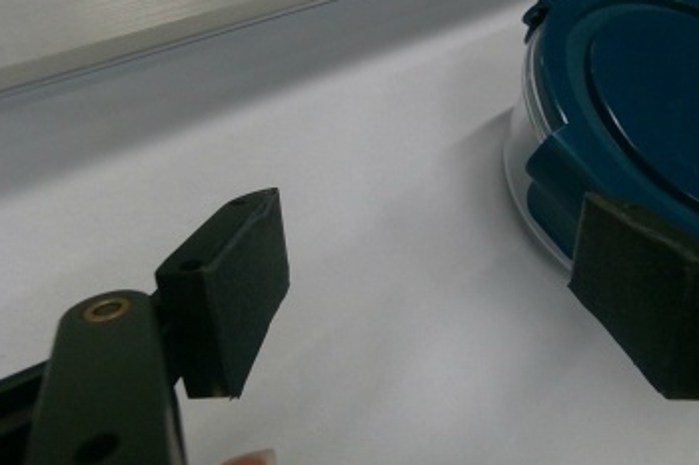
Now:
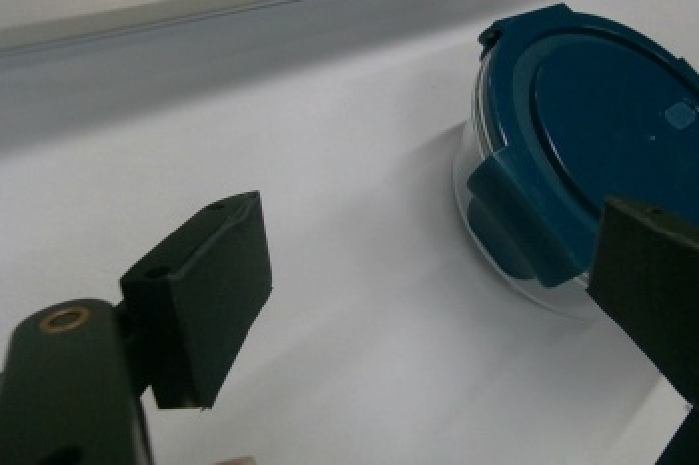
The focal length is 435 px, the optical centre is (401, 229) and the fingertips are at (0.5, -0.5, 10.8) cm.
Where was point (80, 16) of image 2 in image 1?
[123, 38]
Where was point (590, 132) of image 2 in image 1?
[654, 104]
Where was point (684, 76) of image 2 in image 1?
out of view
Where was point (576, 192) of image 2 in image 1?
[645, 168]
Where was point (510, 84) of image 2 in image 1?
[563, 62]
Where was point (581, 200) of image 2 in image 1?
[652, 176]
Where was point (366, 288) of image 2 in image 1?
[418, 284]
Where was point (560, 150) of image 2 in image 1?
[624, 125]
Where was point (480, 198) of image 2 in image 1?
[539, 182]
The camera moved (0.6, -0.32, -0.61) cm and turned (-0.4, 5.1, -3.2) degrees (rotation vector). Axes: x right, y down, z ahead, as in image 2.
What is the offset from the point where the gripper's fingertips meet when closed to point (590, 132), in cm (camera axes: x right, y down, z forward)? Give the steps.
Same point in image 1: (654, 104)
Lens distortion: small, but the parallax is too slight for a reliable depth
Estimated depth ≈ 16.8 cm
Right of the camera = (x − centre x) × depth ÷ focal length = (590 − 401) × 16.8 ÷ 435 = 7.3 cm
Down from the camera = (y − centre y) × depth ÷ focal length = (132 − 229) × 16.8 ÷ 435 = -3.7 cm
Offset = (right, down, depth) − fingertips = (7.3, -3.7, 16.8) − (0.5, -0.5, 10.8) = (6.8, -3.2, 6.0) cm
Between the fingers? no
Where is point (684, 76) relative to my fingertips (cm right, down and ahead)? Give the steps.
Same point in image 1: out of view, so can't triangulate
Estimated depth ≈ 20.9 cm
Right of the camera ≈ 13.7 cm
Down from the camera ≈ -7.5 cm
Offset = (right, down, depth) − fingertips = (13.7, -7.5, 20.9) − (0.5, -0.5, 10.8) = (13.2, -7.0, 10.1) cm
Between the fingers? no
